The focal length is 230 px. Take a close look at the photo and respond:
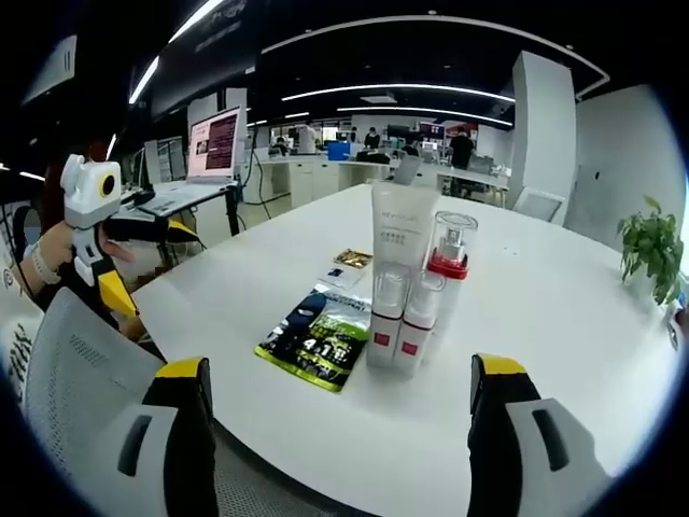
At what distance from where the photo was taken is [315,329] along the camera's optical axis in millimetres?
282

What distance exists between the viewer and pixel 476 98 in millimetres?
3429

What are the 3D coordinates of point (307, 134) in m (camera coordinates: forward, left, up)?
(4.373, 0.741, 2.707)

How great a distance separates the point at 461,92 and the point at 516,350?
16.964 feet

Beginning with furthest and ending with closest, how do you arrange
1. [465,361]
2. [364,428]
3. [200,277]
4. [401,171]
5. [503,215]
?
[401,171] → [503,215] → [200,277] → [465,361] → [364,428]

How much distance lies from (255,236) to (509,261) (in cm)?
64.1

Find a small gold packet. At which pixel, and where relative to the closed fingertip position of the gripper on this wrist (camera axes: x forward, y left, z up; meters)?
(353,259), offset (0.326, -0.013, 0.055)

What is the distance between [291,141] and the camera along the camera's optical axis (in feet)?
15.16

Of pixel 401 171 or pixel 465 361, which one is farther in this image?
pixel 401 171

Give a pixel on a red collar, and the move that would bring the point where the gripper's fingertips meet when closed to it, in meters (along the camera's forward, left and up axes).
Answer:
[448, 267], offset (0.049, -0.079, 0.048)

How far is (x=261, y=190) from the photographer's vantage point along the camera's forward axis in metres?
3.36

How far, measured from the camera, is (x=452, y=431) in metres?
0.15

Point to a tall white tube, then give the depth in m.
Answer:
[402,232], 0.190 m

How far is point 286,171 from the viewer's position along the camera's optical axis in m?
3.43

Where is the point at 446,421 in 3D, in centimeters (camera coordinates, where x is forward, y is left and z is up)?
(16.1, -10.1, -15.7)

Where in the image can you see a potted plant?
[651,241]

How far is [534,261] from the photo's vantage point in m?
0.43

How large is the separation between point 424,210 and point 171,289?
448mm

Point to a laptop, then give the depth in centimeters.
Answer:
(210, 151), 59.9 centimeters

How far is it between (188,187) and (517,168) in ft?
10.33

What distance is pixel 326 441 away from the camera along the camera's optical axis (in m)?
0.15

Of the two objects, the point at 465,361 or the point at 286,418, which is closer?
the point at 286,418

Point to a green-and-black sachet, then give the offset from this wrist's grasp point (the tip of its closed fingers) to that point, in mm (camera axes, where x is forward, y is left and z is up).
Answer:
(320,339), offset (137, 37, -43)
